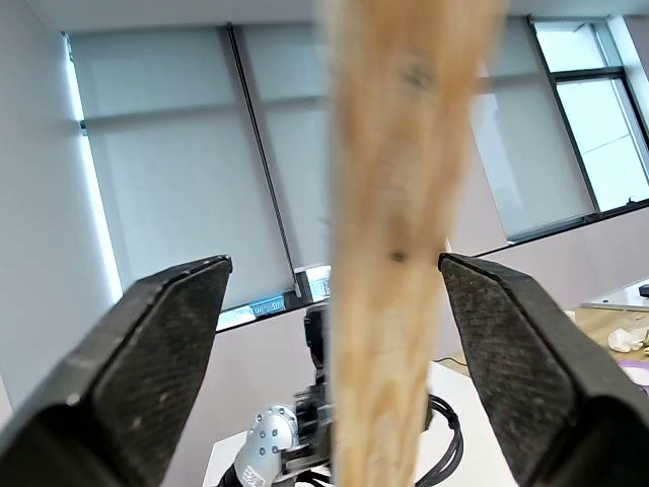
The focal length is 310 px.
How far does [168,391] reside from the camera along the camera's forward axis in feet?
0.221

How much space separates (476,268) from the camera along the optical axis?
3.18 inches

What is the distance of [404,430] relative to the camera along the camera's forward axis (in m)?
0.131

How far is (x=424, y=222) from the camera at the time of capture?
99mm

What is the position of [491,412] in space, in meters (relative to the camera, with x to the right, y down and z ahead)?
(0.038, 0.038, 0.073)

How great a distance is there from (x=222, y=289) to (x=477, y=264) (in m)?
0.074

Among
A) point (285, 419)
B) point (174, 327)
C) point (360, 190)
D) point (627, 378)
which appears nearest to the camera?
point (627, 378)

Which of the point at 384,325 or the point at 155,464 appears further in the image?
the point at 384,325

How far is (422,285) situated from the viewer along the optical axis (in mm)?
105

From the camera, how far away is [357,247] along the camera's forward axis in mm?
96

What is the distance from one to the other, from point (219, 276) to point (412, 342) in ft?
0.238

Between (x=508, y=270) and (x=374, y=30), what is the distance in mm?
68

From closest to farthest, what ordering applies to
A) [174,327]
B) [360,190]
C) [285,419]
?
1. [174,327]
2. [360,190]
3. [285,419]

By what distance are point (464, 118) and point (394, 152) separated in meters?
0.024

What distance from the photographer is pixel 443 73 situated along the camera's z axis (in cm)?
8.5

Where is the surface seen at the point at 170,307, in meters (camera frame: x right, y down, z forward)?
(-0.035, 0.012, 0.068)

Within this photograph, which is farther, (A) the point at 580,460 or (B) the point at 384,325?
(B) the point at 384,325

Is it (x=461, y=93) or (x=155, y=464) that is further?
(x=461, y=93)

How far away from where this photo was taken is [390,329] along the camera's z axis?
110 mm

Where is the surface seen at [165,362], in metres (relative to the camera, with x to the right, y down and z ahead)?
(-0.035, 0.023, 0.066)

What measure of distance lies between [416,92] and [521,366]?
0.237ft

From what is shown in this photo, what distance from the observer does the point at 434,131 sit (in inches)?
3.55

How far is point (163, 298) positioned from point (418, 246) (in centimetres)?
7.4
